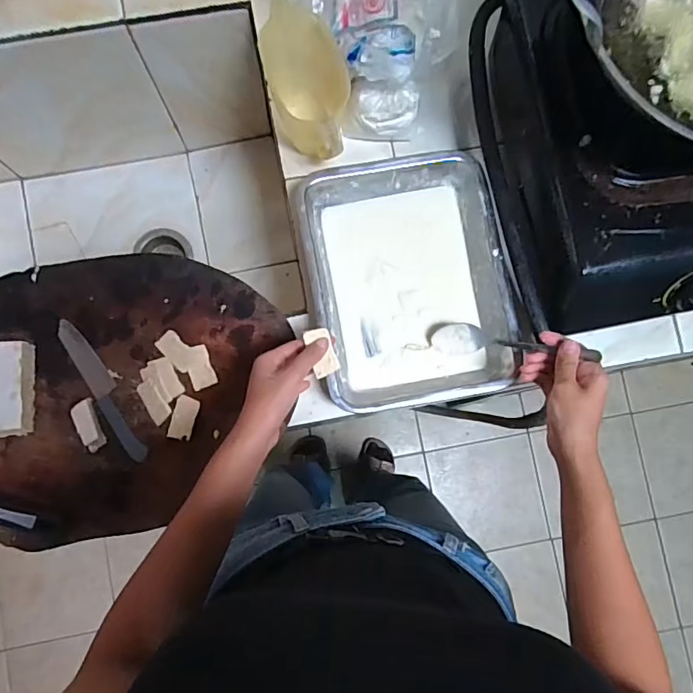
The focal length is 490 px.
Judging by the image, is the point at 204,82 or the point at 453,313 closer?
the point at 453,313

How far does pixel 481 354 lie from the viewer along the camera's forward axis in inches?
23.01

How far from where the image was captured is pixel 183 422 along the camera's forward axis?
0.537 m

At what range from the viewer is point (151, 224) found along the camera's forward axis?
2.951 ft

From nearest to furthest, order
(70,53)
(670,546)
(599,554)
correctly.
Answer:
(599,554)
(70,53)
(670,546)

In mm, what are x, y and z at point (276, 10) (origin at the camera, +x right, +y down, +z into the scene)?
(-74, -353, 557)

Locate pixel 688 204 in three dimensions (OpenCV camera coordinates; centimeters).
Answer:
(33.8, -13.8, 50.6)

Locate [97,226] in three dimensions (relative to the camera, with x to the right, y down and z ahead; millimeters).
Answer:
(-442, -209, 890)

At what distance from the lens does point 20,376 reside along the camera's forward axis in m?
0.523

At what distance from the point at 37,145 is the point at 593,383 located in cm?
90.4

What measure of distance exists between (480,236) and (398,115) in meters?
0.166

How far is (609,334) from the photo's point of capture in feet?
2.021

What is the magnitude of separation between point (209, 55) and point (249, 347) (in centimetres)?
44.6

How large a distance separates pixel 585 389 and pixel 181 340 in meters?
0.424

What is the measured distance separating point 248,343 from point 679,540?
1357mm

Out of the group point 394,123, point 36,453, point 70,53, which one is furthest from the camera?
point 70,53

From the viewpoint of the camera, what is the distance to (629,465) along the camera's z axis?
4.468 feet

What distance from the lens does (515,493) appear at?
1.295m

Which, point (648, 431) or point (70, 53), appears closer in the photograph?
point (70, 53)

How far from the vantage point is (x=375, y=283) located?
596 millimetres

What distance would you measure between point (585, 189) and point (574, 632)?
414 millimetres

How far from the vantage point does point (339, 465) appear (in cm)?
129.8

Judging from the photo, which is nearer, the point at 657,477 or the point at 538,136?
the point at 538,136
